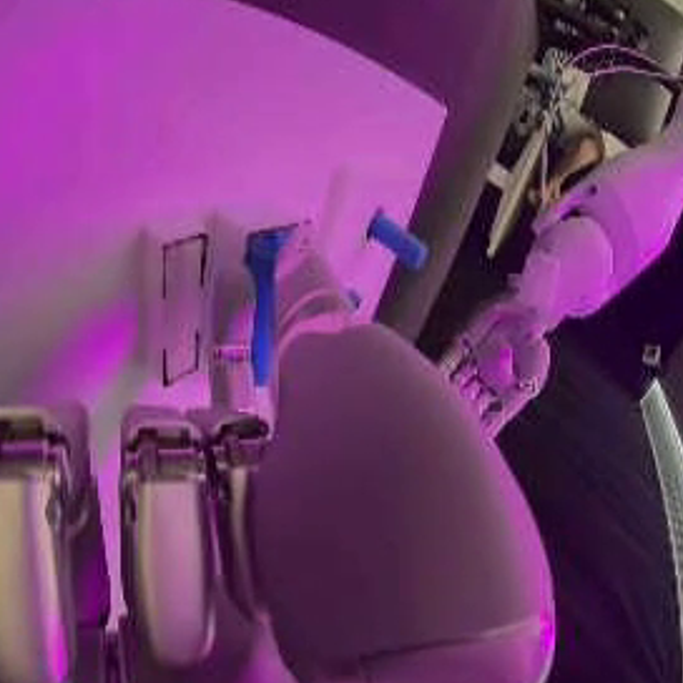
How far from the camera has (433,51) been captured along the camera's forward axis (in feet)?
0.725

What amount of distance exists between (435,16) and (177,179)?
211 mm

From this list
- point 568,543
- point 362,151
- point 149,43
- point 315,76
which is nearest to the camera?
point 149,43

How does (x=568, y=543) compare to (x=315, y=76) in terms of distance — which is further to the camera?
(x=568, y=543)

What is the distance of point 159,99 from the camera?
0.283 ft

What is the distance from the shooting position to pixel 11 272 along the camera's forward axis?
0.067 m

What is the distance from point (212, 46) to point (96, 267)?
0.071m

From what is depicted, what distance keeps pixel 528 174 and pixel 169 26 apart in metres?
1.650

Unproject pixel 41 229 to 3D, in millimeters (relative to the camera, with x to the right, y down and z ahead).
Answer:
(-84, -28, 71)

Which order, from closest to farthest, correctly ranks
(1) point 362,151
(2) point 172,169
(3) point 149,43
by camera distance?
(3) point 149,43, (2) point 172,169, (1) point 362,151

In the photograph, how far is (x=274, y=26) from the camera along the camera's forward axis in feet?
0.354

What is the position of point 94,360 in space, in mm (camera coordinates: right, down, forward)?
(-93, 4, 106)

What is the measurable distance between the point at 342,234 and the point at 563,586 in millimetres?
1320

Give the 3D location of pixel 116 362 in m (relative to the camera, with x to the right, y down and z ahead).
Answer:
(-0.089, 0.006, 0.116)

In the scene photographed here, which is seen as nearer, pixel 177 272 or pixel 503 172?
pixel 177 272

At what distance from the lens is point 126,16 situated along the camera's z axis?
0.065m

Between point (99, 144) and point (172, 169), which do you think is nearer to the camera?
point (99, 144)

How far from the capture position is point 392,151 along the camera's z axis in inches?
9.20

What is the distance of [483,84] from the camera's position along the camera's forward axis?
0.355 meters

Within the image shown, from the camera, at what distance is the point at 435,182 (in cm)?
36.0

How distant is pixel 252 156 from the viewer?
13.1cm

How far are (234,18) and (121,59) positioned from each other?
42 millimetres

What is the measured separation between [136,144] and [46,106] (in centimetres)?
3.1
